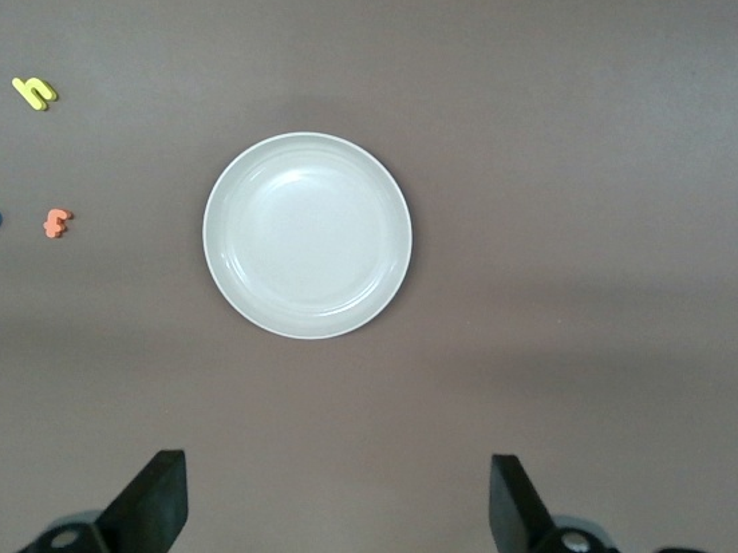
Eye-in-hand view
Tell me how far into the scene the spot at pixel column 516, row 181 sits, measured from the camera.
500 mm
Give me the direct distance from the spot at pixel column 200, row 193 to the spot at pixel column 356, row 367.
237 mm
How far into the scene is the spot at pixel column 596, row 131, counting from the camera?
488 mm
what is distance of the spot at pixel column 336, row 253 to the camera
517 mm
